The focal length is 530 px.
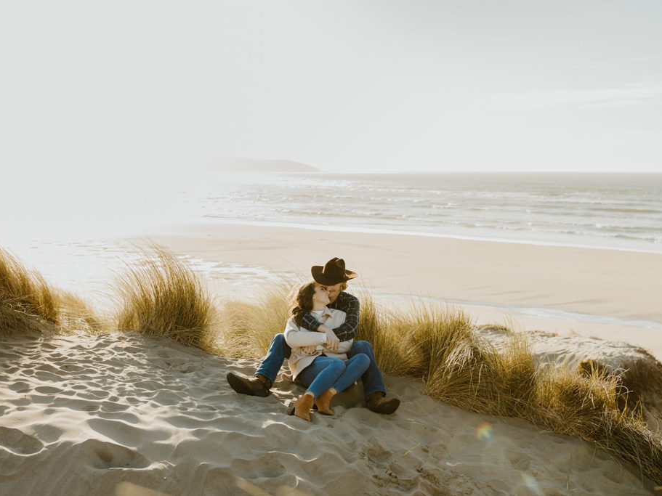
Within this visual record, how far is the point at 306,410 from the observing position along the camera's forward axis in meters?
3.81

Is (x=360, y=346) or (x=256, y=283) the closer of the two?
(x=360, y=346)

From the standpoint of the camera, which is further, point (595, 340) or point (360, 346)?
point (595, 340)

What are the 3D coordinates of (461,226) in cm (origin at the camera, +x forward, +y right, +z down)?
(2469, 608, -101)

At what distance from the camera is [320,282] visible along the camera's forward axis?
4.25 m

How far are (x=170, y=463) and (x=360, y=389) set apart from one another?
1.98 m

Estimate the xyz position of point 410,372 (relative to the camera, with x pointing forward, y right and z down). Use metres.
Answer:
(5.08, 0.77, 1.20)

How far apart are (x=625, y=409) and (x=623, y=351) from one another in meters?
1.05

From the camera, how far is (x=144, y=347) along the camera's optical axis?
195 inches

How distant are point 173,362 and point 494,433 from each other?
2.80 metres

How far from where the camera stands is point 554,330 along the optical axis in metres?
8.04

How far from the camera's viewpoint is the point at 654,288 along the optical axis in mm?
11977

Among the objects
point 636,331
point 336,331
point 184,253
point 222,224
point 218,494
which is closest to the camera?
point 218,494

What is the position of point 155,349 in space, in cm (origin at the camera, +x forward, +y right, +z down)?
(497, -165, 96)

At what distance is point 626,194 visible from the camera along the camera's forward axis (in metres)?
55.1

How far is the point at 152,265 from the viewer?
5.68 meters

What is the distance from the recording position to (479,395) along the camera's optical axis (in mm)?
4536

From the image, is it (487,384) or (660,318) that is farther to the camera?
(660,318)

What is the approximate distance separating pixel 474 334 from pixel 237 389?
7.69 feet

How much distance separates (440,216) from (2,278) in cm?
2596

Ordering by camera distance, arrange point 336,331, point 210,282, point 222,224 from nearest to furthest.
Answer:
point 336,331 < point 210,282 < point 222,224

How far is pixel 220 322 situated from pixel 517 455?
3.47 m

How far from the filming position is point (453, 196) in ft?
158
